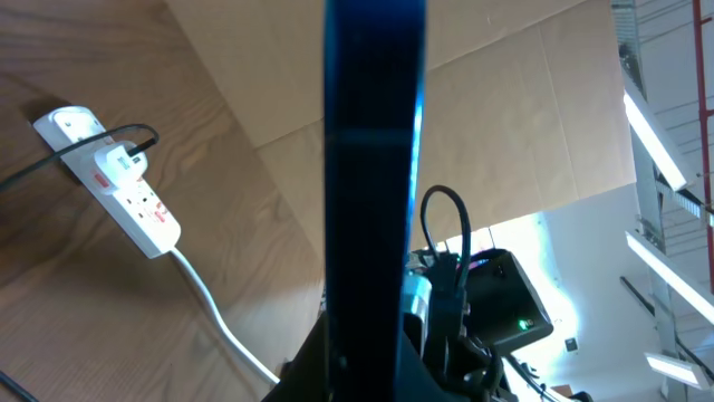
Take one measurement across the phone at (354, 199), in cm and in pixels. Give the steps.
Real size ≈ 1.2 cm
Edges: (324, 199), (409, 201)
Apparent size = √((409 - 324)² + (201 - 199)²) = 85 px
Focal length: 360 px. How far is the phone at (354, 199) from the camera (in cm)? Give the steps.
Depth = focal length × real size / apparent size = 360 × 1.2 / 85 = 5.1 cm
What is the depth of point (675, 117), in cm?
285.4
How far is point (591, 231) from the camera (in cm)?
356.1
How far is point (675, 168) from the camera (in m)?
2.75
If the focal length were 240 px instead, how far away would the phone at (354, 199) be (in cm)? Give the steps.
Depth = focal length × real size / apparent size = 240 × 1.2 / 85 = 3.4 cm
